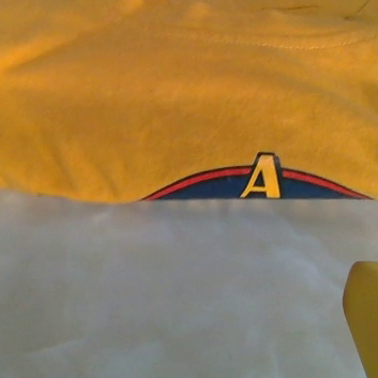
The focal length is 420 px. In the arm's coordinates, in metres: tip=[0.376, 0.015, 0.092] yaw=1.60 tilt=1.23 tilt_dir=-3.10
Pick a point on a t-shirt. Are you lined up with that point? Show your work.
T-shirt: pixel (192, 71)
Where the gripper would land if lowered straight down: (141, 377)
Error right in the image ~ 0.026 m
Error up in the image ~ 0.112 m
Image right, in the arm's axes = (cos(yaw), sin(yaw)) = (cos(1.60), sin(1.60)) = (-0.029, 1.000)
Image up, in the arm's axes = (-sin(yaw), cos(yaw)) = (-1.000, -0.029)
Move = error right * image right + error up * image up = 0.026 * (-0.029, 1.000) + 0.112 * (-1.000, -0.029) = (-0.113, 0.023) m
New position = tip + move = (0.376, 0.015) + (-0.113, 0.023) = (0.263, 0.038) m
Length of the move = sqrt((-0.113)**2 + 0.023**2) = 0.115 m
Lined up (within 0.02 m)? 0.115 >= 0.02, so no
